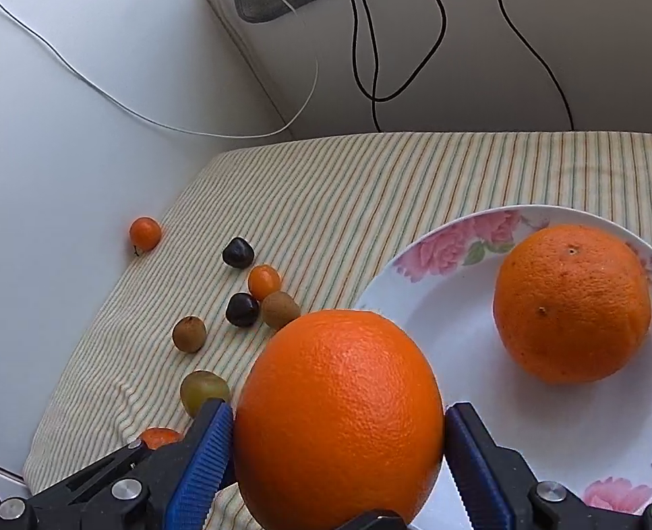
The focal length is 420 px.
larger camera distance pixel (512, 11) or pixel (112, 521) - Pixel (512, 11).
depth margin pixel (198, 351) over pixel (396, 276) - 3.0 in.
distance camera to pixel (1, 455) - 12.3 in.
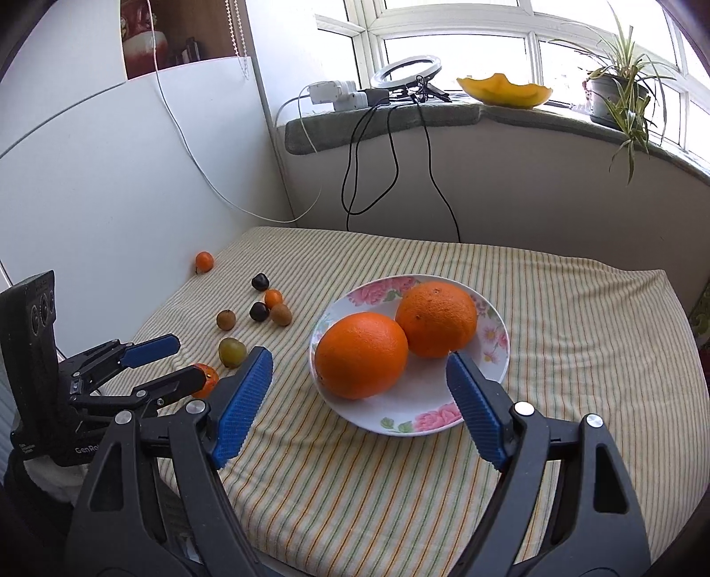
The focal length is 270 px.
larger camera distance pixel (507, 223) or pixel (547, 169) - Pixel (507, 223).
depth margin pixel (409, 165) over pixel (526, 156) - 4.1 in.
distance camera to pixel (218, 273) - 17.4 in.
